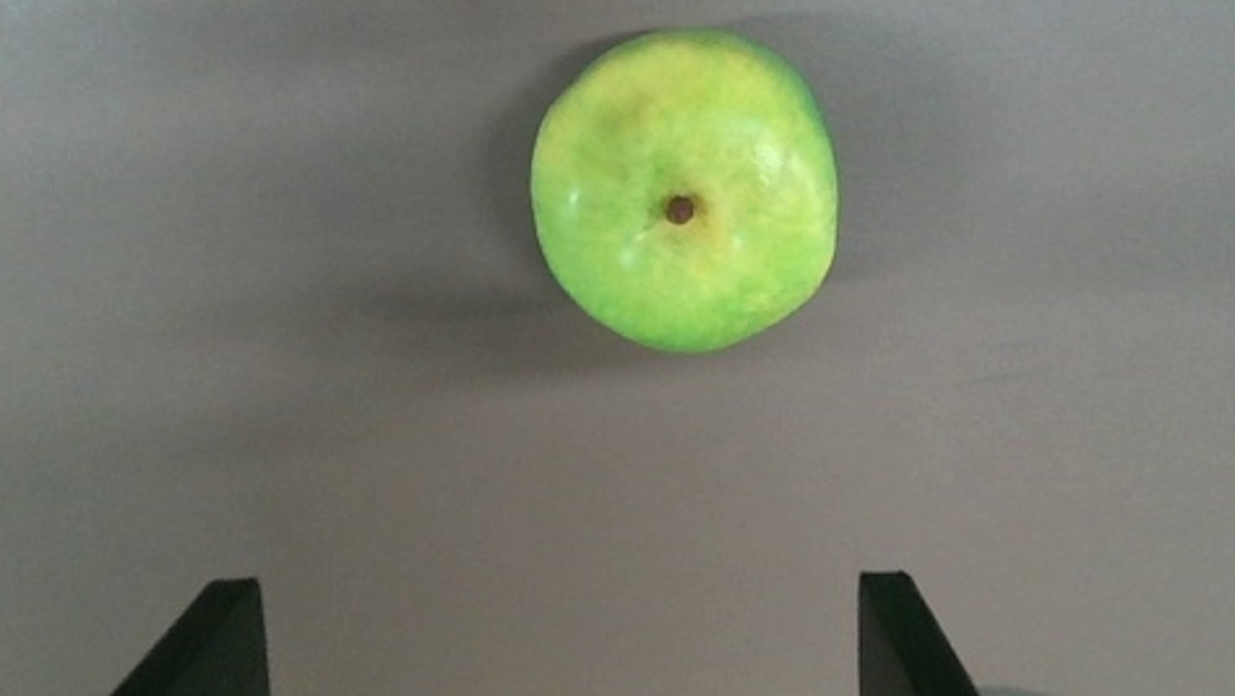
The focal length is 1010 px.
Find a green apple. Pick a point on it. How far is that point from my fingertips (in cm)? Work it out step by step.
Where the fingertips would meet: at (562, 593), depth ≈ 16.4 cm
Green apple: at (683, 168), depth ≈ 23.5 cm
Forward = object depth - fingertip depth = 23.5 - 16.4 = 7.1 cm
Right of the fingertips ≈ 2.4 cm
Down from the fingertips ≈ -7.3 cm
Straight-line distance = √(forward² + right² + down²) = √(7.1² + 2.4² + (-7.3)²) = 10.5 cm
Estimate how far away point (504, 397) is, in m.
0.322
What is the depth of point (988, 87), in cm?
28.5
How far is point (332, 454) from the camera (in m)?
0.332
